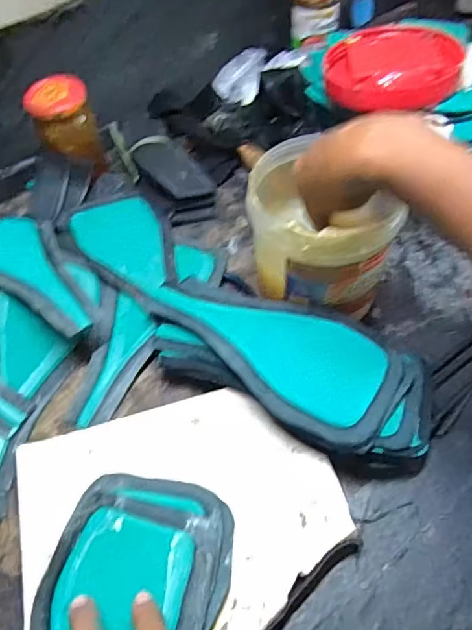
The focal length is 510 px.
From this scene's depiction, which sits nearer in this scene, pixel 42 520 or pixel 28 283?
pixel 42 520

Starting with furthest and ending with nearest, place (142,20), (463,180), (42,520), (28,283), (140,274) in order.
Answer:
(142,20) → (140,274) → (28,283) → (42,520) → (463,180)

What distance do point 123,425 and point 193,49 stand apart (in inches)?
20.39

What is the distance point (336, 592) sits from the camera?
0.339m

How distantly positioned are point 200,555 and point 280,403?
0.114 m

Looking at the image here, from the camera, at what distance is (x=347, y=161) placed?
12.51 inches

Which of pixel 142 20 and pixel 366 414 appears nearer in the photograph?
pixel 366 414

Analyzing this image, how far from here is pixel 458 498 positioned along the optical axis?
1.218 feet

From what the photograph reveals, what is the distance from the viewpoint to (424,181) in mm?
296

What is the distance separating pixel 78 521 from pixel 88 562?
0.029 metres

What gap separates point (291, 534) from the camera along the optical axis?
1.121 ft

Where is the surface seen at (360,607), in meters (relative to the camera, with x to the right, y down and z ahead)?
(0.081, 0.191, 0.331)

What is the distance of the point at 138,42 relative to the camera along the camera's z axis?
24.97 inches

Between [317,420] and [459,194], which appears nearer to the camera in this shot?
[459,194]

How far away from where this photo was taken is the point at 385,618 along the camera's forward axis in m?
0.326

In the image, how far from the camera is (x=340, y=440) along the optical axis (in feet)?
1.176

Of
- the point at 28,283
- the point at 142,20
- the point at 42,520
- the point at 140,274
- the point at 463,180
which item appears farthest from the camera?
the point at 142,20

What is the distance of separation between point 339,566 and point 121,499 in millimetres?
156

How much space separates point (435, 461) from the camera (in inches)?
15.25

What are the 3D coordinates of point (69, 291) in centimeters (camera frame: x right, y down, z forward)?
(-14.2, -2.0, 44.0)

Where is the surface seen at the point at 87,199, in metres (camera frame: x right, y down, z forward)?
(-0.165, -0.127, 0.571)

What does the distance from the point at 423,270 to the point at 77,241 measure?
1.126ft

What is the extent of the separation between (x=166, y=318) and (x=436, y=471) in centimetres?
24.8
